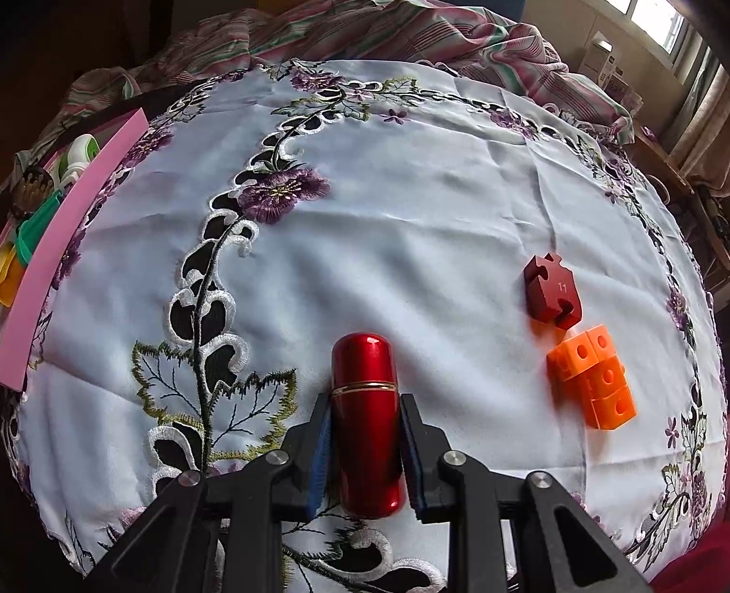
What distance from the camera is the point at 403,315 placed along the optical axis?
0.143 m

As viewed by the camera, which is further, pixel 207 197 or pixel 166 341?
pixel 207 197

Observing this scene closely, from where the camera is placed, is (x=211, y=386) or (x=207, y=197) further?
(x=207, y=197)

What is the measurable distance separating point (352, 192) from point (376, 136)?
0.257 ft

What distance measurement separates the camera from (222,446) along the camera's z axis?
0.103 metres

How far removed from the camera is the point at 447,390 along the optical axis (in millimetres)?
125

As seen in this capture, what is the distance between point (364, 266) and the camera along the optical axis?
0.512 feet

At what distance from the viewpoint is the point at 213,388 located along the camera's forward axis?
11.6cm

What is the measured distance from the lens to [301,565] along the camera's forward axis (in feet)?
0.259

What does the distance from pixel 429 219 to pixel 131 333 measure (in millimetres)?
190

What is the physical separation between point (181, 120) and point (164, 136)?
33mm

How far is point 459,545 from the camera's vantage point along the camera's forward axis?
4.2 cm

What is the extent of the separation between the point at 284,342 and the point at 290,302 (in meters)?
0.022

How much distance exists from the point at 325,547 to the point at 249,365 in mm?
88

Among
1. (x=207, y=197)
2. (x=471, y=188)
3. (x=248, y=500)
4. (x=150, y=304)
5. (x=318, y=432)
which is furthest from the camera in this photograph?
(x=471, y=188)

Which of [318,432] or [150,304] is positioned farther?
[150,304]

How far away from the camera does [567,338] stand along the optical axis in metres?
0.147

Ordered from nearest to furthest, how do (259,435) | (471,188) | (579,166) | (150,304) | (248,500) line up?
(248,500), (259,435), (150,304), (471,188), (579,166)

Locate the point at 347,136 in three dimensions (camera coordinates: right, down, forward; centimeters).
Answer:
(-1.5, -13.3, 21.8)

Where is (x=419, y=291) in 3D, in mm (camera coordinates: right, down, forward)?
(28, -3, 151)

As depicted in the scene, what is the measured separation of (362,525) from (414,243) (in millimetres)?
147

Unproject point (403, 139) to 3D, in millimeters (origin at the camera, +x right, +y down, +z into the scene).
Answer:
(33, -134, 222)

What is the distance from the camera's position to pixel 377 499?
8.8 cm
